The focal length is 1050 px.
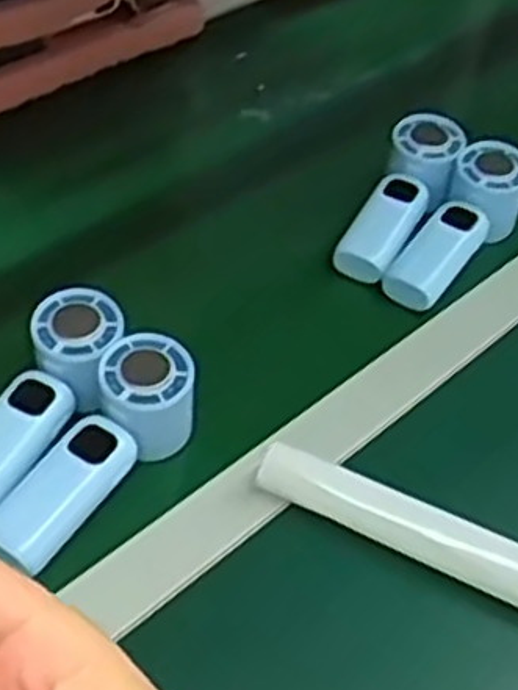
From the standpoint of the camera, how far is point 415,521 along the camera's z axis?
0.57m

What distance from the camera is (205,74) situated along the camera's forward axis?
1.07 metres

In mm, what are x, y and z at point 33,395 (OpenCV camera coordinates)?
(-128, 29, 590)

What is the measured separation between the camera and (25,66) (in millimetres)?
847

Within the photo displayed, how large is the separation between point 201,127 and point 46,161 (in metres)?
0.23

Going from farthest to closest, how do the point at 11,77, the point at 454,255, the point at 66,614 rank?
the point at 11,77 > the point at 454,255 > the point at 66,614

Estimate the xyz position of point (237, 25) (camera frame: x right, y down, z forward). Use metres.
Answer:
(-0.022, -0.309, 1.035)

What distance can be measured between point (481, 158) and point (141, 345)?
31.7cm

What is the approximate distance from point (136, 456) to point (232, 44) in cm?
59.5

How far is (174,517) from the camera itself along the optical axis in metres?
0.61

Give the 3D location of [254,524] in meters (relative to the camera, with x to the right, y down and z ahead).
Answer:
(-0.003, 0.102, 0.596)

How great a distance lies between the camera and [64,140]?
3.113ft

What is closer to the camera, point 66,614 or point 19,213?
point 66,614

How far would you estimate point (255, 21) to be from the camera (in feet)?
3.45

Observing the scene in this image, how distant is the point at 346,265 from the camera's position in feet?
2.43

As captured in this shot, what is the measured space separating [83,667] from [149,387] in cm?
34.3

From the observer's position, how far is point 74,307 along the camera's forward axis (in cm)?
61.1

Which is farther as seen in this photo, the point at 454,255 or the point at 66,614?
the point at 454,255

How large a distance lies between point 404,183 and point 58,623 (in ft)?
1.94

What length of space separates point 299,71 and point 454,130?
18.09 inches

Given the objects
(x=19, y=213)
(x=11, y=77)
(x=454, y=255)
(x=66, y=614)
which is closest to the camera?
(x=66, y=614)

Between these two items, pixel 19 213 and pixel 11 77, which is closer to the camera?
pixel 11 77

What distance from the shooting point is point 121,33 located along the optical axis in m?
0.91
